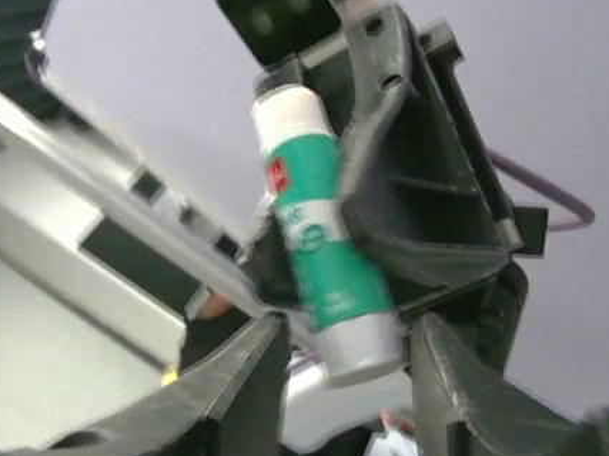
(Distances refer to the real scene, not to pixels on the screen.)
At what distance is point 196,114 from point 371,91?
62.3cm

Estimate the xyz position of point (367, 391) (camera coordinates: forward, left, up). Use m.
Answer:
(0.399, -0.042, -0.107)

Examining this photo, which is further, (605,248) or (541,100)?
(605,248)

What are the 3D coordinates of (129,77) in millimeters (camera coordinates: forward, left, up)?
(807, 216, 187)

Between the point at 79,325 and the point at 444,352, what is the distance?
4104 millimetres

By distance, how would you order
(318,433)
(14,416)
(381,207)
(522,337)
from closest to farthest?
(381,207) < (318,433) < (522,337) < (14,416)

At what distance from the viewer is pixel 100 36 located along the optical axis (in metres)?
0.80

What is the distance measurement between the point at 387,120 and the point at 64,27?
0.73m

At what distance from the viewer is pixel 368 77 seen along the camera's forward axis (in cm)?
20.3

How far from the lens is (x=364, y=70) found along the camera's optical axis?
0.675 feet

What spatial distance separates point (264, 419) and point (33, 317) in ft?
13.45

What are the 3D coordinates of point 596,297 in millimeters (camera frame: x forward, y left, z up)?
(674, -336, -79)

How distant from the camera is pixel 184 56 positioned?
75.9 cm

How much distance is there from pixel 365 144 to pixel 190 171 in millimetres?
692

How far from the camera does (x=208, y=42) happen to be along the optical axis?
736 mm

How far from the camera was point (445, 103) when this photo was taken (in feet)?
0.76

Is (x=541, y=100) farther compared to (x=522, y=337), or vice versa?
(x=522, y=337)

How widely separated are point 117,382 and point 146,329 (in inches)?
13.61

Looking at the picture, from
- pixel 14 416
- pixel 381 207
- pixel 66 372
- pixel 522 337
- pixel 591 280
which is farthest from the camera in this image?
pixel 66 372

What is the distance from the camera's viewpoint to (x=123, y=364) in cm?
389.0

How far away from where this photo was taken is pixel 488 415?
0.08 m

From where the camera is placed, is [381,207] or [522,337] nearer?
[381,207]

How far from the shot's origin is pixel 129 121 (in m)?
0.84
